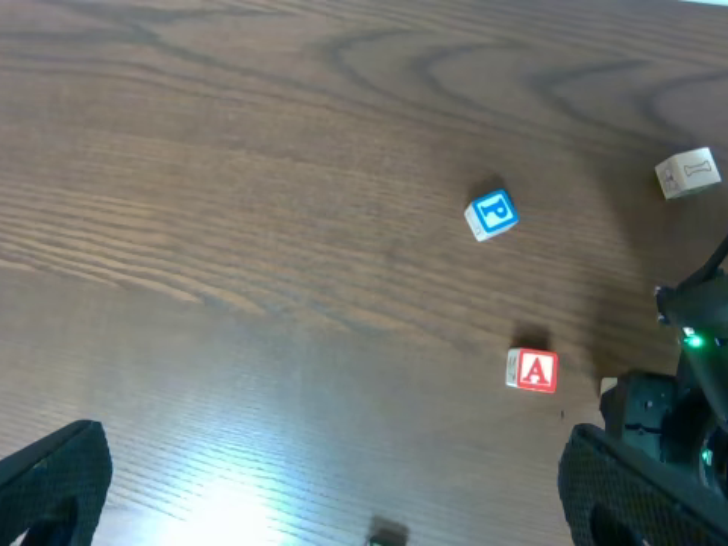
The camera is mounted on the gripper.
From the camera's view, the hand is located, with respect to the block at <687, 175>, on the left.
Sideways direction for the cube at <533, 364> to reach alignment with the gripper, in image terms: left.
For the block at <687, 175> versus the cube at <533, 364> in the camera frame, the vertical direction is up.
